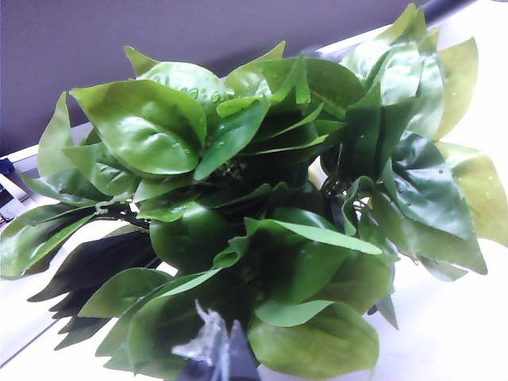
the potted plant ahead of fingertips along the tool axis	12.1 cm
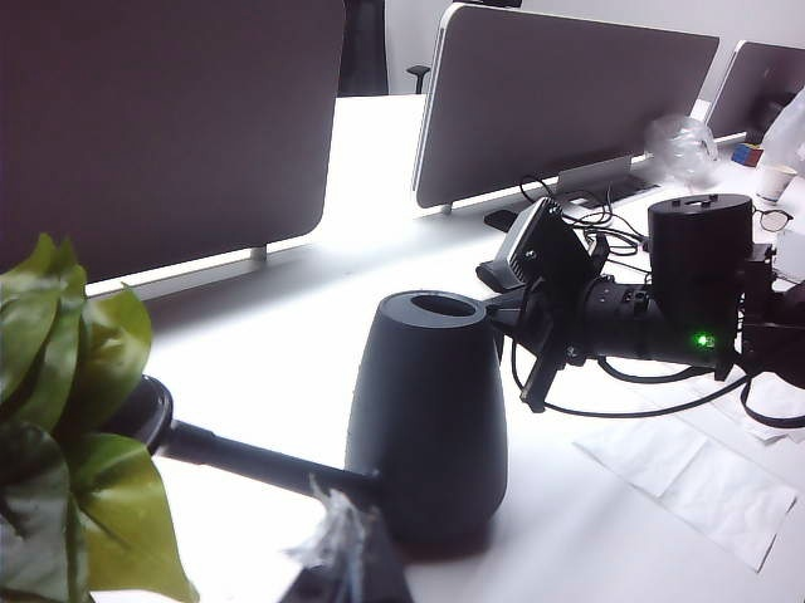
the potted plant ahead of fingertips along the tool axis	5.9 cm
